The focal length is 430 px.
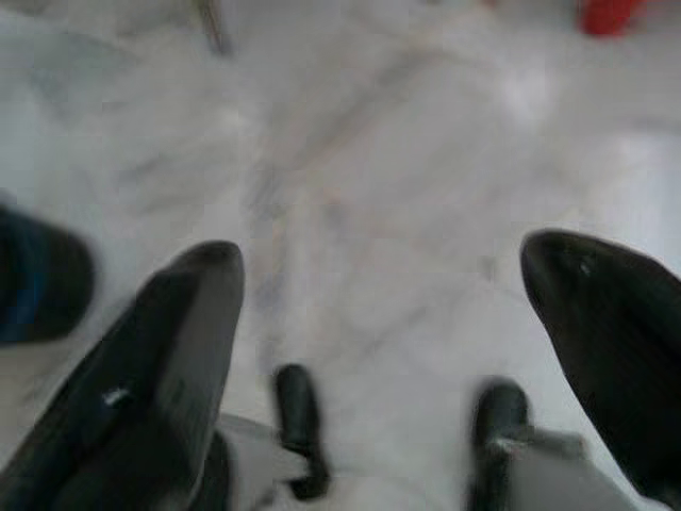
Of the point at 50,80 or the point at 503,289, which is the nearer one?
the point at 503,289

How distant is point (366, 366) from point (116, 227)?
563 mm

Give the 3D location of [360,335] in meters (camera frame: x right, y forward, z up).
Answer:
(0.029, 0.652, -0.120)

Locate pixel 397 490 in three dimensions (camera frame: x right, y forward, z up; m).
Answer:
(0.079, 0.604, -0.325)

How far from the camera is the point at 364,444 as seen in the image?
62.5cm

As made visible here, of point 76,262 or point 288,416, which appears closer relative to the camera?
point 288,416

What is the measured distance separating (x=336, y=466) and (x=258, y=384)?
0.170 meters

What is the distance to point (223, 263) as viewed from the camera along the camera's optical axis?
88mm

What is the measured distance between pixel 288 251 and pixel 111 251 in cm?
38.6

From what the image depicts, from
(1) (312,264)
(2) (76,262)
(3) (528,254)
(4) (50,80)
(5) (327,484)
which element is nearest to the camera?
(3) (528,254)

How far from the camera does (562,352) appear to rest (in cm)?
8.6

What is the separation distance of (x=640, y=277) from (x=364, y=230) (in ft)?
2.015

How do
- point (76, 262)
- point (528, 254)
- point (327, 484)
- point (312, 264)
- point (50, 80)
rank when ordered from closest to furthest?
point (528, 254) → point (327, 484) → point (312, 264) → point (76, 262) → point (50, 80)

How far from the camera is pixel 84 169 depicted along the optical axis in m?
0.881

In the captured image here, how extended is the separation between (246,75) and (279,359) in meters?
0.539

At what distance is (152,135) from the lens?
0.851 meters

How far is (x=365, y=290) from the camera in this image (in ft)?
2.170

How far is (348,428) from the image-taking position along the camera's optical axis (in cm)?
63.4

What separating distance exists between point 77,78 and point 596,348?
1115mm

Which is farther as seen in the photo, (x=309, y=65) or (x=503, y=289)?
(x=309, y=65)

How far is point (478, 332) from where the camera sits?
0.609 m

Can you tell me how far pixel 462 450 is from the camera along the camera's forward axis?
1.938 feet

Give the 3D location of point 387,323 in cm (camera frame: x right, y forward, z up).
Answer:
(7.0, 64.4, -9.9)
